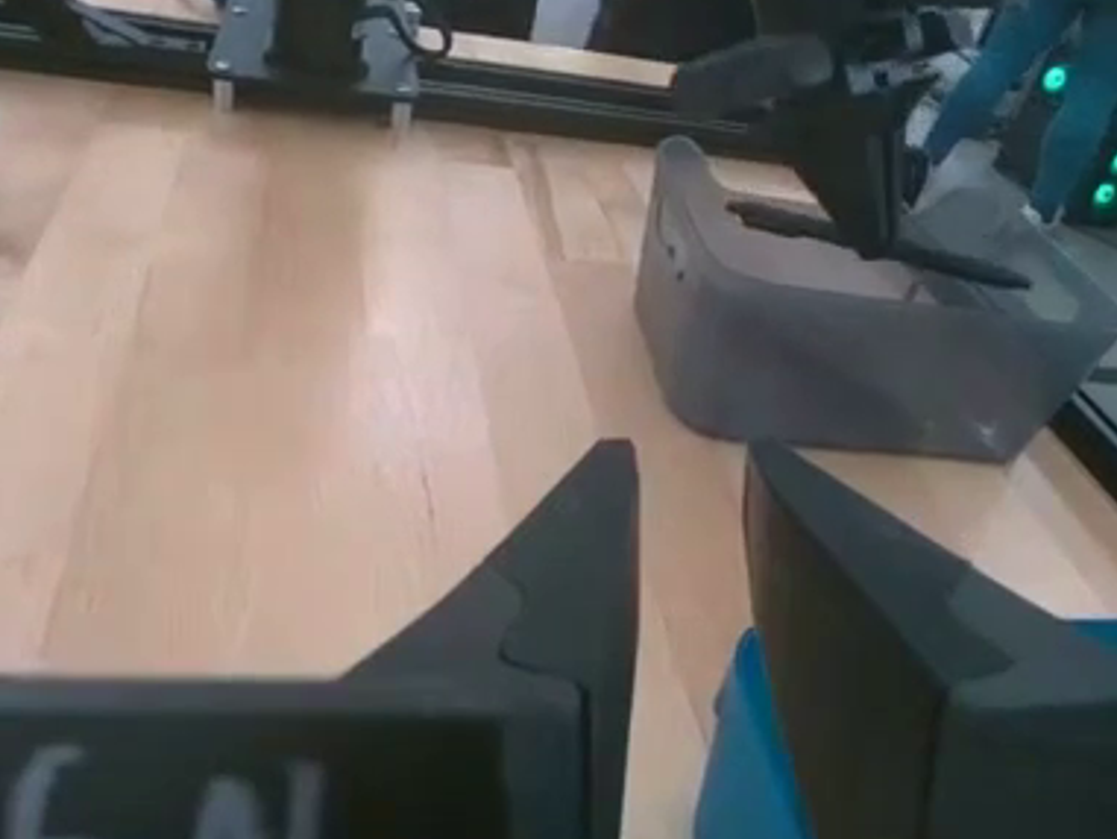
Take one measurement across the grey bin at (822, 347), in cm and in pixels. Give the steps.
True size: about 20.2 cm
Edges: (641, 277), (1100, 359)
Apparent size = sqrt((1100 - 641)^2 + (359 - 277)^2) = 466 px
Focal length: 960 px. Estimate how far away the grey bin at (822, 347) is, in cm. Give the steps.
Distance from the camera = focal length * true size / apparent size = 960 * 20.2 / 466 = 41.6 cm
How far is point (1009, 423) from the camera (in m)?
0.421
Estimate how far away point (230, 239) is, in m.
0.459
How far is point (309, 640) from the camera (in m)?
0.285
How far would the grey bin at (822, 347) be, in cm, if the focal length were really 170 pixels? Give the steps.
Distance from the camera = focal length * true size / apparent size = 170 * 20.2 / 466 = 7.4 cm
